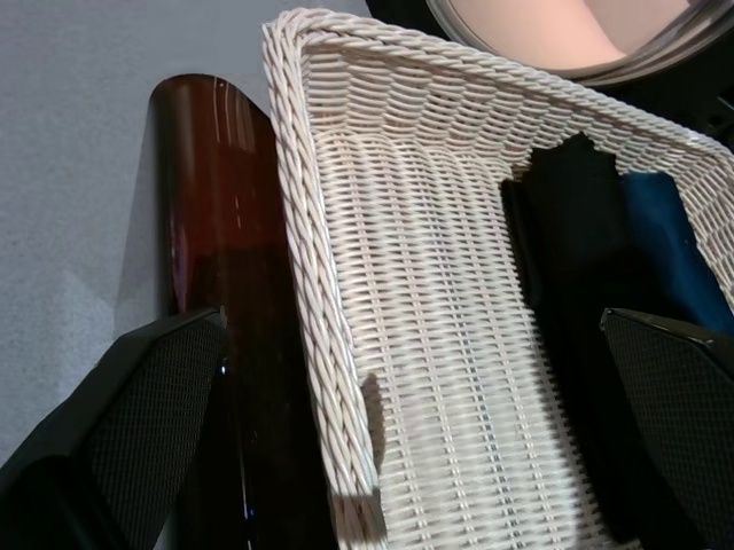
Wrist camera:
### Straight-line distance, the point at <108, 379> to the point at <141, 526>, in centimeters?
2.5

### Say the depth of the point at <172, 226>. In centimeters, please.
21.2

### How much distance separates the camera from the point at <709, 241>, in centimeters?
41.9

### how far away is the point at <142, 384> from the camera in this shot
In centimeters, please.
7.6

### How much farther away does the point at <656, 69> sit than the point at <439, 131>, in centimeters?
7.6

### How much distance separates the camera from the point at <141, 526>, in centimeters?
7.3

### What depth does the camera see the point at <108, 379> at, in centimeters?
7.3

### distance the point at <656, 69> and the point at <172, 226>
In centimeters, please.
40.4

